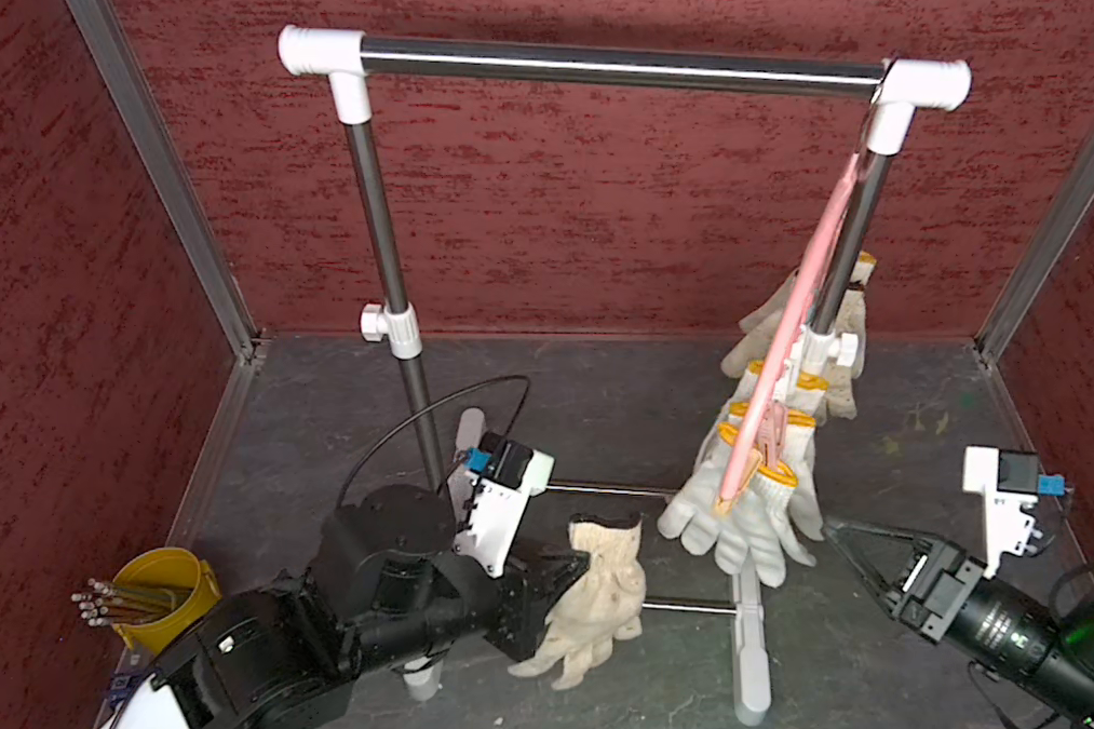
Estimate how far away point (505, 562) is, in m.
0.53
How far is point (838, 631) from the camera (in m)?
0.93
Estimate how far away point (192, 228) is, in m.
1.08
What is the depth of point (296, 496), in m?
1.05
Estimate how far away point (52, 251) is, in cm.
82.6
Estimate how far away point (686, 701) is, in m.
0.88
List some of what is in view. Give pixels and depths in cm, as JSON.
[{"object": "pencils in cup", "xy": [100, 604], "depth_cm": 75.4}]
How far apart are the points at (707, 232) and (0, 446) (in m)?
0.86
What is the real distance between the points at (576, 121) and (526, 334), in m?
0.38
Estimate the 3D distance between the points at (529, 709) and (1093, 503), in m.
0.78
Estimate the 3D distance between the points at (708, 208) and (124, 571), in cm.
83.8
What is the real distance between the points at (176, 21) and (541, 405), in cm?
64.7
